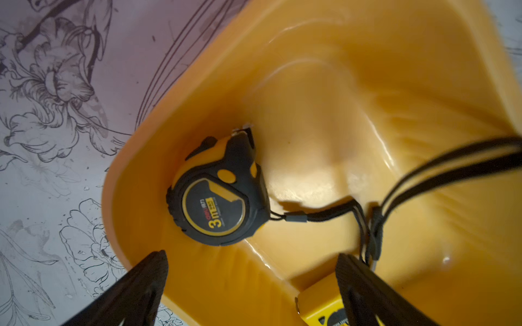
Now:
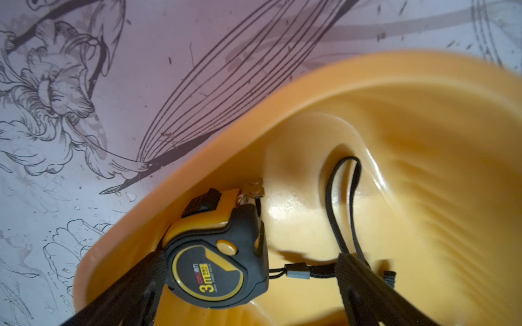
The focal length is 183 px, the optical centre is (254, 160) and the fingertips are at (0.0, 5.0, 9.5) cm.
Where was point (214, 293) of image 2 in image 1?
[222, 227]
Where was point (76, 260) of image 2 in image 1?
[89, 241]
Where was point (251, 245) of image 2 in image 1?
[247, 170]
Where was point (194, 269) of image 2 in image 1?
[202, 205]
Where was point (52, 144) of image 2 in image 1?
[60, 130]
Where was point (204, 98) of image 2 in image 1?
[186, 68]
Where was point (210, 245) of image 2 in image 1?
[212, 177]
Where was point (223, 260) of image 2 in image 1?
[226, 191]
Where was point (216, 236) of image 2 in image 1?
[216, 166]
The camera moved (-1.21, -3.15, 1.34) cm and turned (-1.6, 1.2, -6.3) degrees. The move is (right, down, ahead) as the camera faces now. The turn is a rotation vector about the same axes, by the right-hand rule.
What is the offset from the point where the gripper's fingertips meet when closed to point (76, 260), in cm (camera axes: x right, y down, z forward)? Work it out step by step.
Match in image 1: (89, 241)
Lens distortion: small
Corrected for the turn = (89, 241) rotated by (1.6, -1.2, 6.3) degrees = (76, 218)
Shift in y = 218 - 260 = -42 px
Pixels from centre = 218 - 160 = 58 px
Depth = (focal length · move down - pixels from centre · move ahead) / shift = (183 · (-3.15) - 58 · 1.34) / (-42) = (-576.45 - 77.72) / (-42) = -654.17 / (-42) = 15.6 cm
Right of the camera ≈ -15.2 cm
Down from the camera ≈ 8.0 cm
Offset = (right, down, depth) - fingertips = (-15.2, 8.0, 15.6) - (0.0, 5.0, 9.5) = (-15.2, 3.0, 6.1) cm
Between the fingers? no
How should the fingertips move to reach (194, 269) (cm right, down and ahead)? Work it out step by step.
Match in image 1: (202, 205)
Lens distortion: small
Corrected for the turn = (202, 205) rotated by (1.6, -1.2, 6.3) degrees = (194, 194)
Shift in y = 194 - 269 = -75 px
Pixels from centre = 194 - 160 = 34 px
Depth = (focal length · move down - pixels from centre · move ahead) / shift = (183 · (-3.15) - 34 · 1.34) / (-75) = (-576.45 - 45.56) / (-75) = -622.01 / (-75) = 8.3 cm
Right of the camera ≈ -2.7 cm
Down from the camera ≈ 4.6 cm
Offset = (right, down, depth) - fingertips = (-2.7, 4.6, 8.3) - (0.0, 5.0, 9.5) = (-2.7, -0.4, -1.2) cm
Between the fingers? maybe
